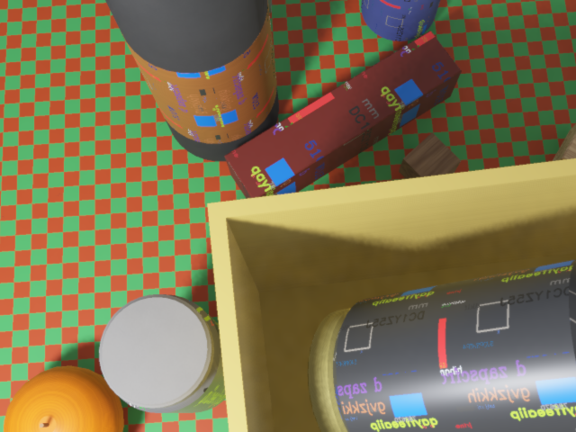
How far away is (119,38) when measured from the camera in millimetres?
605

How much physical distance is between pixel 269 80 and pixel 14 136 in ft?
0.72

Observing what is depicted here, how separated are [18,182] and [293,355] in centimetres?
24.7

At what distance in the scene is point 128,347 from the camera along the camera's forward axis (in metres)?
0.40

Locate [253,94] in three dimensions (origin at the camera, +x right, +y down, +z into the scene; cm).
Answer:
(-2.2, -7.8, 48.7)

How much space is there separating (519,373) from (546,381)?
0.035 feet

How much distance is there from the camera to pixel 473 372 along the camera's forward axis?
1.011 ft

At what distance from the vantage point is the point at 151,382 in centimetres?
39.4

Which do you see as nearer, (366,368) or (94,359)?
(366,368)

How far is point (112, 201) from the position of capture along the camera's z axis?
57.0 cm

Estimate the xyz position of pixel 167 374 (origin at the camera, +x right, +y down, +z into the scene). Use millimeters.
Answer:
(-63, 83, 395)

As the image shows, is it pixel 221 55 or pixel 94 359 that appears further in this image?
pixel 94 359

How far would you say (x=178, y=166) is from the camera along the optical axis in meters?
0.58

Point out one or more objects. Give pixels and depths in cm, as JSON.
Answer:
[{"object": "jar", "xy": [481, 357], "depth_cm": 30.7}, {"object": "box", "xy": [346, 121], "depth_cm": 53.1}, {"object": "block", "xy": [429, 159], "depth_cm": 54.0}]

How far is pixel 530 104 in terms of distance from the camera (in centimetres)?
58.0

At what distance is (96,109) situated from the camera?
590 mm

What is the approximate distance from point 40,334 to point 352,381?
0.29 meters
